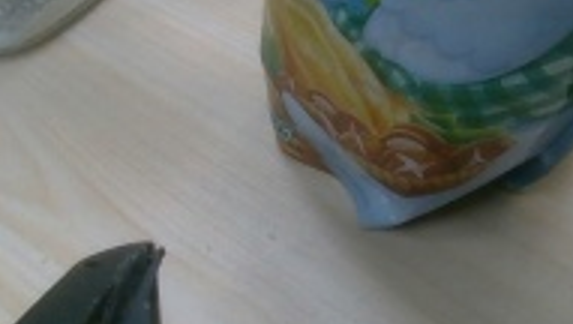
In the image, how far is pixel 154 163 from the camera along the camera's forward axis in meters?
0.184

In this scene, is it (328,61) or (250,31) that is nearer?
(328,61)

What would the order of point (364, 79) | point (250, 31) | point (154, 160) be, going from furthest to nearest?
point (250, 31) > point (154, 160) > point (364, 79)

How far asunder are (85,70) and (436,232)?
12.8 centimetres

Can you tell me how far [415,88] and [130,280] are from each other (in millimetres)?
64

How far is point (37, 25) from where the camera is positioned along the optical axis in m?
0.227

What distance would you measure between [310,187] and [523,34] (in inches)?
2.97

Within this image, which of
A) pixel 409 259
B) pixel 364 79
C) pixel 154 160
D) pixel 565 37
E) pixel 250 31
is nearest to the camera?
pixel 565 37

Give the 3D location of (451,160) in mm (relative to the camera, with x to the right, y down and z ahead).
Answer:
(33, 0, 131)

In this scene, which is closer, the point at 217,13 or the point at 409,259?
the point at 409,259

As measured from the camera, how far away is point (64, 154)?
0.635 feet

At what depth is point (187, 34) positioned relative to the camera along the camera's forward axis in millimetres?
220

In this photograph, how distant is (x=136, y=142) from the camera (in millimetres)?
191

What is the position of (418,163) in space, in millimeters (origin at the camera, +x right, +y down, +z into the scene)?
(27, 0, 134)

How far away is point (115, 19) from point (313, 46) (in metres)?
0.122

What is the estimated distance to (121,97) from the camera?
20.6 centimetres

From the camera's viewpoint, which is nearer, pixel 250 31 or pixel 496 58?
pixel 496 58

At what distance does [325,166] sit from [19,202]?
3.37 inches

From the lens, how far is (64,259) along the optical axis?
16.7cm

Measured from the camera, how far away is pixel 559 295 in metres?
0.134

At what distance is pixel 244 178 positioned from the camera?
0.571 feet

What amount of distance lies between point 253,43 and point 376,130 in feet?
0.291

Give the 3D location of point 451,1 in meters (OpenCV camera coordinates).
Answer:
(0.026, -0.025, 0.106)
